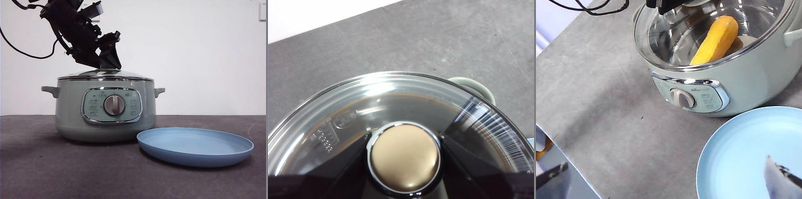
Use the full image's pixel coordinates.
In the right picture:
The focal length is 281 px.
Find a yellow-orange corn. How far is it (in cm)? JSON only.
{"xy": [714, 38], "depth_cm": 44.5}
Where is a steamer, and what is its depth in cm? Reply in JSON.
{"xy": [739, 72], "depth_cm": 35.9}
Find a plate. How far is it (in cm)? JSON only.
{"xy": [740, 179], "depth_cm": 39.2}
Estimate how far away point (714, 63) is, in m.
0.349
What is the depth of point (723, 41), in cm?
44.5
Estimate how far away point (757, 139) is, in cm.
41.3
